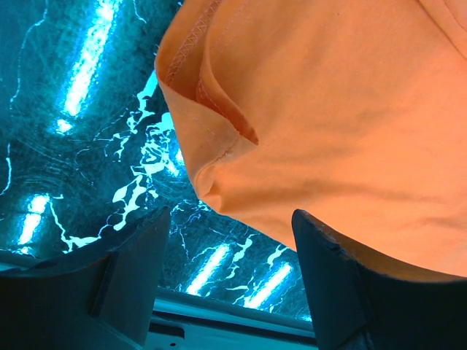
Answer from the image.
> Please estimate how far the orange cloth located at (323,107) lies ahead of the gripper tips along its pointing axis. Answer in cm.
In the gripper's forward direction, the gap from the tips to the orange cloth measures 7.6 cm.
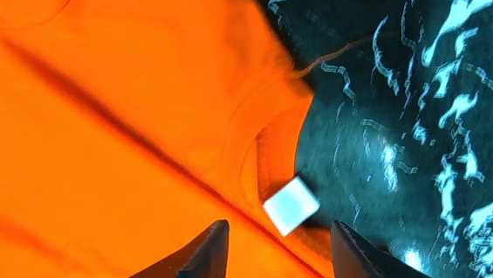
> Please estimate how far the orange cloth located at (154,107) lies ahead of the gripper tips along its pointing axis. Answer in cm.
In the gripper's forward direction, the gap from the tips to the orange cloth measures 10.3 cm.
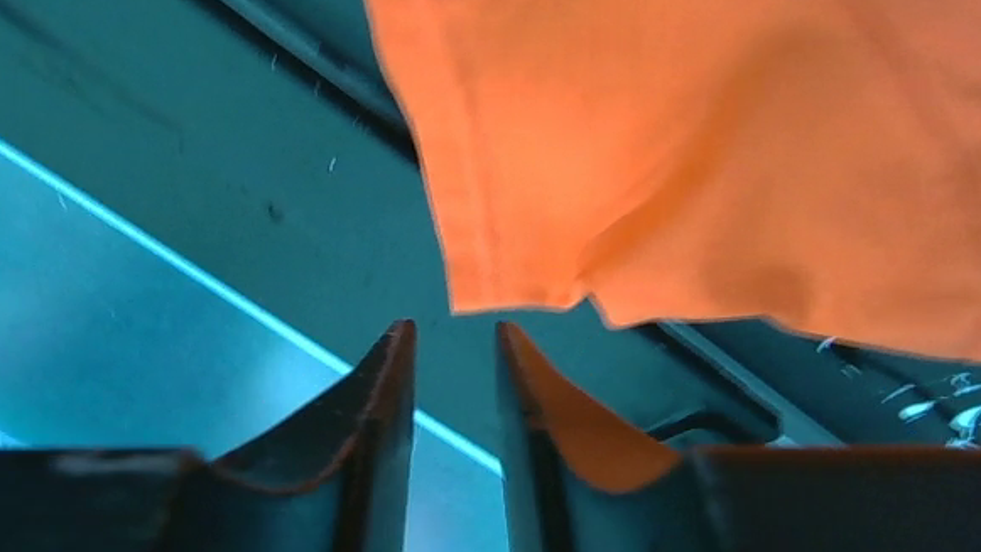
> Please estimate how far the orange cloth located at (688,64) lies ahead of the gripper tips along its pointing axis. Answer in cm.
In the gripper's forward direction, the gap from the tips to the orange cloth measures 7.1 cm.
